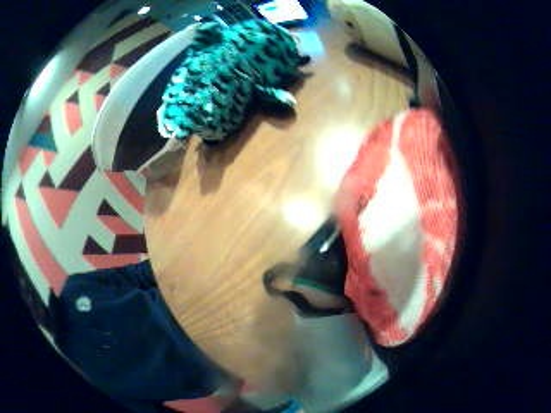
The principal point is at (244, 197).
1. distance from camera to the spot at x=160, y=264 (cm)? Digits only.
15.5
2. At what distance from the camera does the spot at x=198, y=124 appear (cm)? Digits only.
8.5
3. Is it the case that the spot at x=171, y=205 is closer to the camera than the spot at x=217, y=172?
No
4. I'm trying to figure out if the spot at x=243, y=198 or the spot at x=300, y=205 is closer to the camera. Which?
spot at x=300, y=205
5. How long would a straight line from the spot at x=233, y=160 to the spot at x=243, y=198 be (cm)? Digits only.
3.9
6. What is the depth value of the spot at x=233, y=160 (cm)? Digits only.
11.7
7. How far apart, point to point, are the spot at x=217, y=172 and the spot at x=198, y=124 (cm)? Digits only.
5.0
